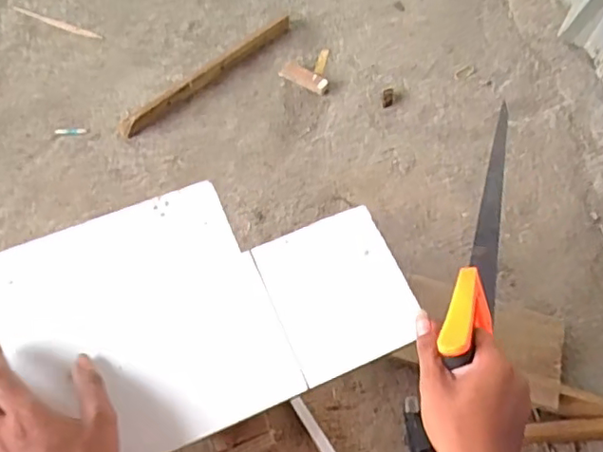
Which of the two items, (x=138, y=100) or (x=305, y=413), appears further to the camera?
(x=138, y=100)

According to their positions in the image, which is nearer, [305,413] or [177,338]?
[177,338]

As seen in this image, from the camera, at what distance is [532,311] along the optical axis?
2.523 feet

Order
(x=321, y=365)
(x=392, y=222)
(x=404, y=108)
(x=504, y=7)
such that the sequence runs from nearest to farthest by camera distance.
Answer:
(x=321, y=365), (x=392, y=222), (x=404, y=108), (x=504, y=7)

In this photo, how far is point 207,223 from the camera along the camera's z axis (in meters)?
0.548

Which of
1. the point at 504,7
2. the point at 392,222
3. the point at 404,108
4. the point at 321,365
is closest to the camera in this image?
the point at 321,365

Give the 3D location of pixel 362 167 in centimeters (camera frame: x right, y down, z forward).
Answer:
(9.3, -8.9, 87.9)

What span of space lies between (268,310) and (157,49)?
655mm

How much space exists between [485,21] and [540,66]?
13.0cm

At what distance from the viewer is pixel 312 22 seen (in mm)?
1026

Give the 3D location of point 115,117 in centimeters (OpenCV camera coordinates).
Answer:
(-30.0, -17.5, 92.7)

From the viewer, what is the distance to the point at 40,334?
0.490m

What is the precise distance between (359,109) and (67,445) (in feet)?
2.244

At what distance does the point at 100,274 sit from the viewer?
523 mm

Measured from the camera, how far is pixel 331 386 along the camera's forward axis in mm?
732

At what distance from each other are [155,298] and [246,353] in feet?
0.321

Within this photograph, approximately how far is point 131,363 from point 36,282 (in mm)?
121

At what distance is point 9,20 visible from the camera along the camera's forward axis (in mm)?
1021

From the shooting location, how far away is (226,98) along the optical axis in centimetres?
93.8

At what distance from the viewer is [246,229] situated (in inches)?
33.06

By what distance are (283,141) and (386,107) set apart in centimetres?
17.8

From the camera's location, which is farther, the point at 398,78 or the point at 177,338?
the point at 398,78

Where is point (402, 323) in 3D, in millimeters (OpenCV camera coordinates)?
(85, 82, 486)
